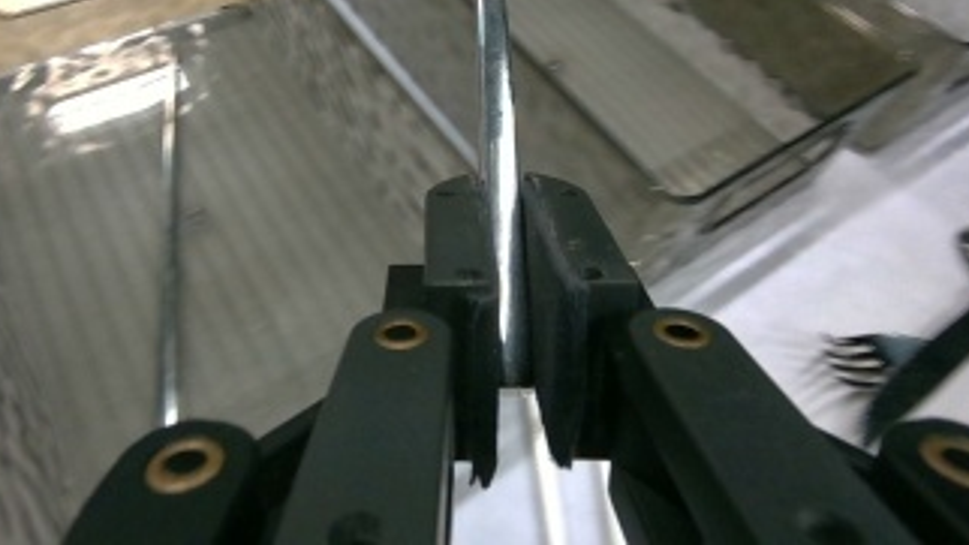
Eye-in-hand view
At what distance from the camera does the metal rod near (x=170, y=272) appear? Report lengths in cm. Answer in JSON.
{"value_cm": 26.1}
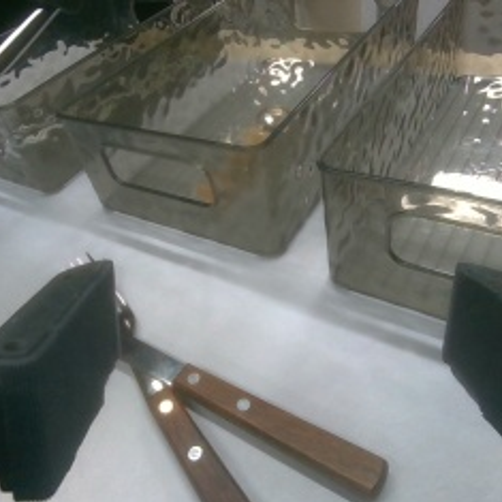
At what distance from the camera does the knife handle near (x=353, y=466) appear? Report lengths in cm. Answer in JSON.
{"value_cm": 17.3}
